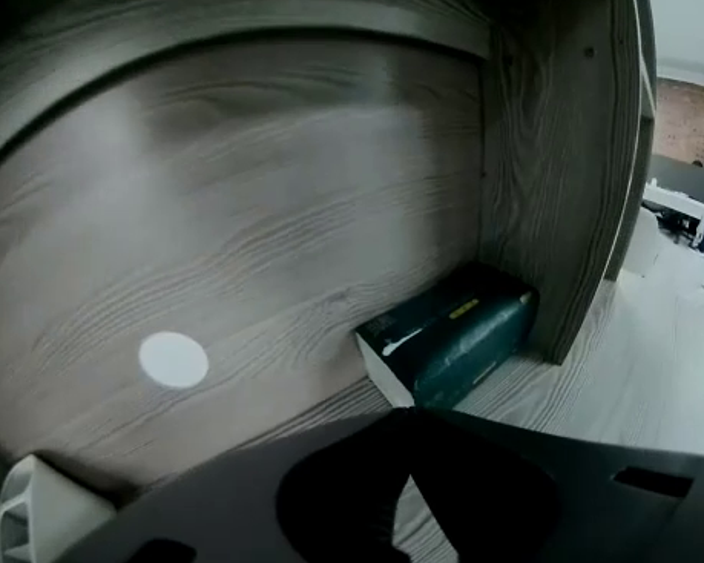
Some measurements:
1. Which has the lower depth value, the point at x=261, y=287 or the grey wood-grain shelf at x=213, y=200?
Closer: the grey wood-grain shelf at x=213, y=200
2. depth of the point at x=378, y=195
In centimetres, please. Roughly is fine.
Depth: 17 centimeters.
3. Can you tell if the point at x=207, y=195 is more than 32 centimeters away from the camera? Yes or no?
No
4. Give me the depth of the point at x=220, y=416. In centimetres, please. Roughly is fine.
Roughly 19 centimeters from the viewpoint.
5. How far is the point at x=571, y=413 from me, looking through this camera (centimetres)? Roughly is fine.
13 centimeters from the camera.
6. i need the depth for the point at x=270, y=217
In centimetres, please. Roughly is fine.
It's roughly 15 centimeters from the lens.
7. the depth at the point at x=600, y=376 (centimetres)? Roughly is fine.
Estimated at 14 centimeters.
